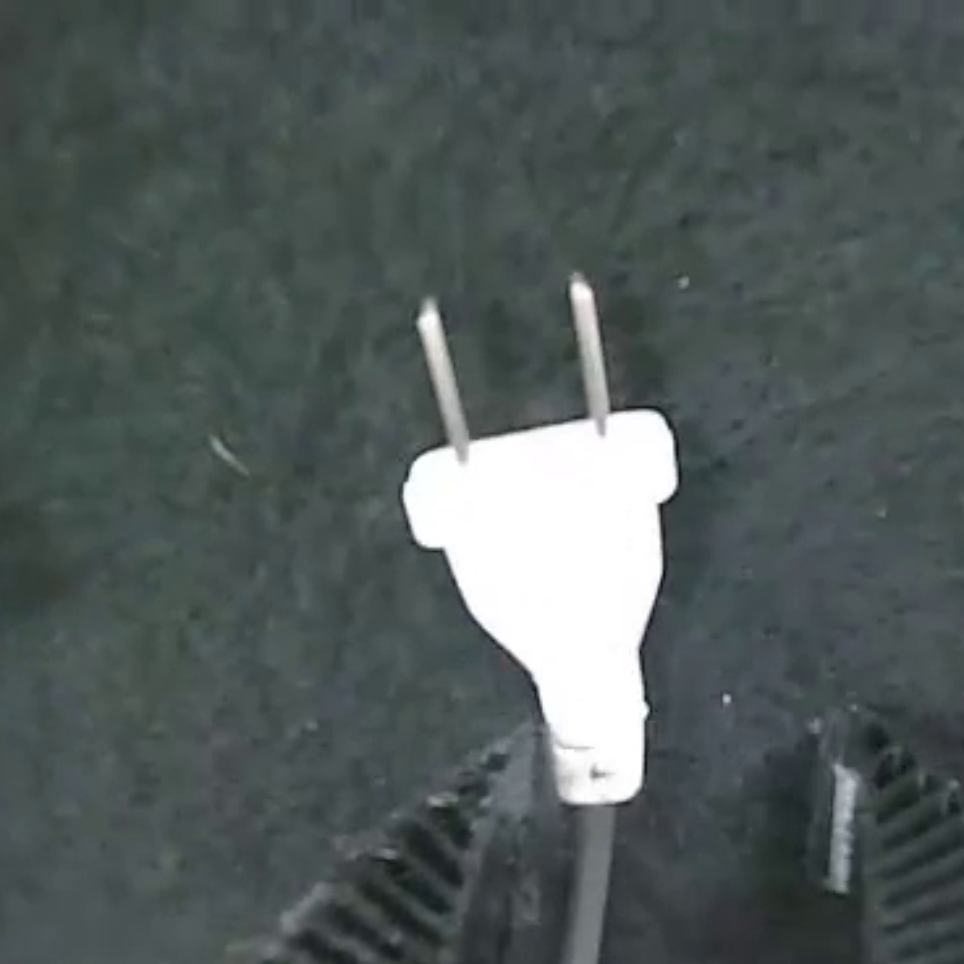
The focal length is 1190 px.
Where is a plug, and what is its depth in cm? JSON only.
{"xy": [543, 517], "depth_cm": 10.6}
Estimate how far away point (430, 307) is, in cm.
10.8
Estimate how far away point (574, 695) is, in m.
0.116
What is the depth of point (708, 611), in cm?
12.0
